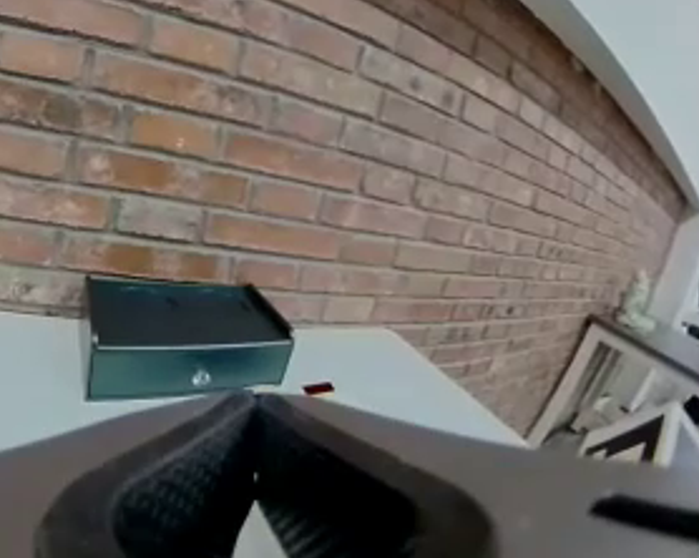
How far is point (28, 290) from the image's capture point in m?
0.387

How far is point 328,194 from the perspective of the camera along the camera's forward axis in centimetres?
58.4

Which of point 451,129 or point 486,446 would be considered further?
point 451,129

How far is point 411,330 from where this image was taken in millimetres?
852

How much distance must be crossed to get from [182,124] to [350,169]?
27.4 cm

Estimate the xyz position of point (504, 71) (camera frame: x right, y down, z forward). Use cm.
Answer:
(33.3, -40.3, 70.1)

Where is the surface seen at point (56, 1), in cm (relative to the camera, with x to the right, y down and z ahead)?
(-31.5, -30.5, 26.5)

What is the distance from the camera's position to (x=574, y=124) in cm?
93.6

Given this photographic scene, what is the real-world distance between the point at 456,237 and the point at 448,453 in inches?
29.94

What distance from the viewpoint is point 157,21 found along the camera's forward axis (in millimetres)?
341

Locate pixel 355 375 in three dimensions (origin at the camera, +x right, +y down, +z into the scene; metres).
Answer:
(0.012, 0.149, 0.599)

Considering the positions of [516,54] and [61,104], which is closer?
[61,104]

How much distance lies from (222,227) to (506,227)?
68.4 cm

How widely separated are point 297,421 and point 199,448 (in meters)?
0.026

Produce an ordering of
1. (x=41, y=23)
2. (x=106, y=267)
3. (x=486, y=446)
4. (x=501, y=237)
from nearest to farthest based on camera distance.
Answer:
(x=486, y=446) < (x=41, y=23) < (x=106, y=267) < (x=501, y=237)

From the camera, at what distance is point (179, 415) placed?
0.306ft

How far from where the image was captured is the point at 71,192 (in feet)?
1.218

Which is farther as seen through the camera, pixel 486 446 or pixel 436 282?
pixel 436 282

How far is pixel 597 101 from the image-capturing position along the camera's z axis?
0.975m

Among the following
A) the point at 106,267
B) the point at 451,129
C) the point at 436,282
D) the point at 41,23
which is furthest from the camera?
the point at 436,282

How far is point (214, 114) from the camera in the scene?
1.418ft

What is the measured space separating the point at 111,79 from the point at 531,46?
32.65 inches

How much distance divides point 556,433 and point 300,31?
2373 mm
